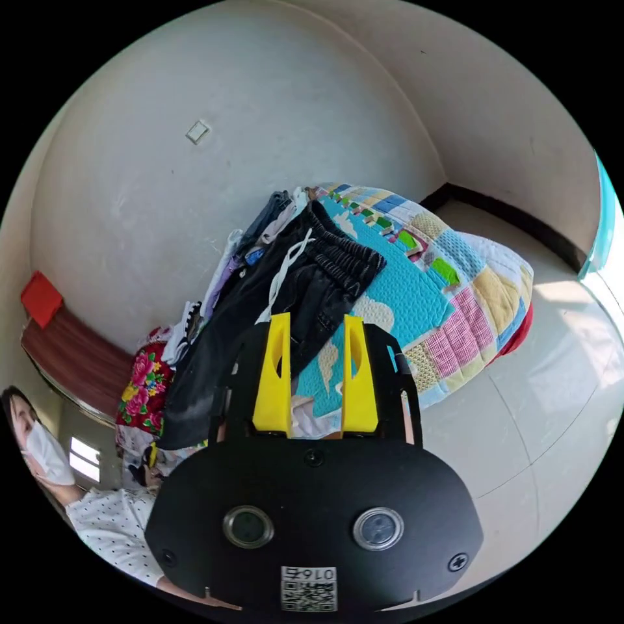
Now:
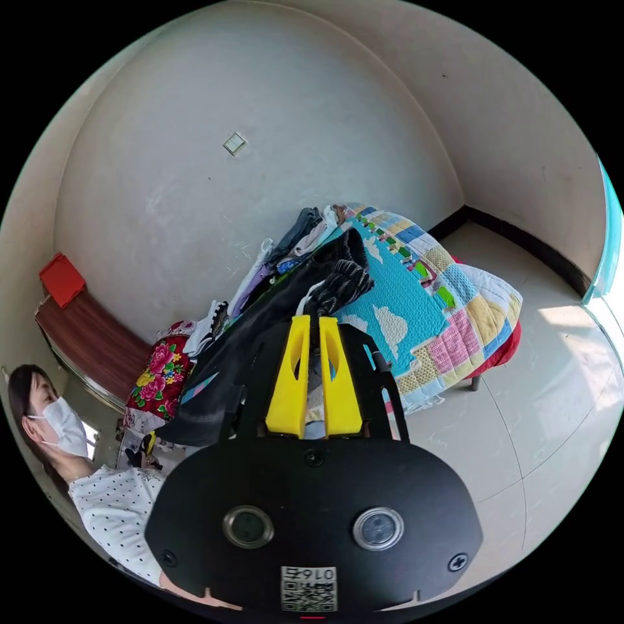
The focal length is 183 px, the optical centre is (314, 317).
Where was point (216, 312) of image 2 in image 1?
[190, 314]
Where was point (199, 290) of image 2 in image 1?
[172, 292]
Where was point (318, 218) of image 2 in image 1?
[286, 200]
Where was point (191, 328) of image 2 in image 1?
[168, 333]
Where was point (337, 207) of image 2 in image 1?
[309, 189]
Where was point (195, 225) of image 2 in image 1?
[161, 223]
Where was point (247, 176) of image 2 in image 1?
[211, 165]
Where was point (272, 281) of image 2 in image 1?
[243, 274]
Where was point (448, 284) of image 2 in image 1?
[445, 255]
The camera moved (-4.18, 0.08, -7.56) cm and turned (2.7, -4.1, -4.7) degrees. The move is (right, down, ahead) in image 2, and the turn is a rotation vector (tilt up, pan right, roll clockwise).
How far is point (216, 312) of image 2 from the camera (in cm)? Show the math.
Match in image 1: (190, 314)
Lens distortion: too large to triangulate
Estimated depth ≈ 109.3 cm
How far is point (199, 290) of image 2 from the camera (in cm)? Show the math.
Match in image 1: (172, 292)
Lens distortion: too large to triangulate
Estimated depth ≈ 120.4 cm
